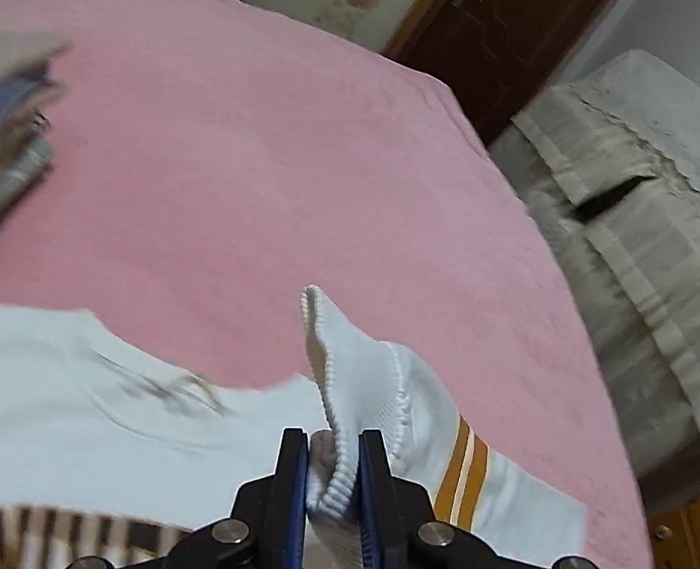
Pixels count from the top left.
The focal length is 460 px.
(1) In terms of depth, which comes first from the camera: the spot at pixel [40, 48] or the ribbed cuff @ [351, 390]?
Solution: the ribbed cuff @ [351, 390]
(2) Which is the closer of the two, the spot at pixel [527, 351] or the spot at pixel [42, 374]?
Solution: the spot at pixel [42, 374]
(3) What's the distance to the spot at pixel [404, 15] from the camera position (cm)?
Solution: around 183.6 centimetres
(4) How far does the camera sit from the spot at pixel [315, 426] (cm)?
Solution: around 33.1 centimetres
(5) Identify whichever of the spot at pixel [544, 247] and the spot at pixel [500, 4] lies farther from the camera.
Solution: the spot at pixel [500, 4]
